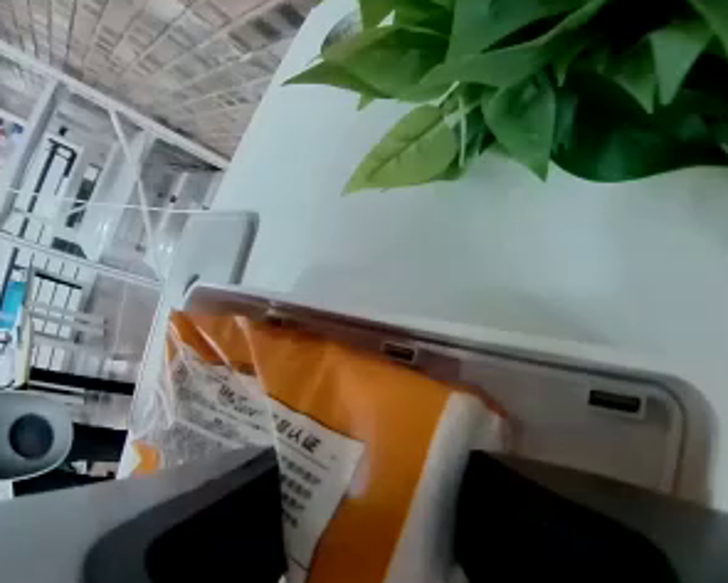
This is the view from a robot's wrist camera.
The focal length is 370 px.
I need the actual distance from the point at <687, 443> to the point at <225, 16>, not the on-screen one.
64.0 centimetres.
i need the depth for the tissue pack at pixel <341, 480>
8.1 centimetres.
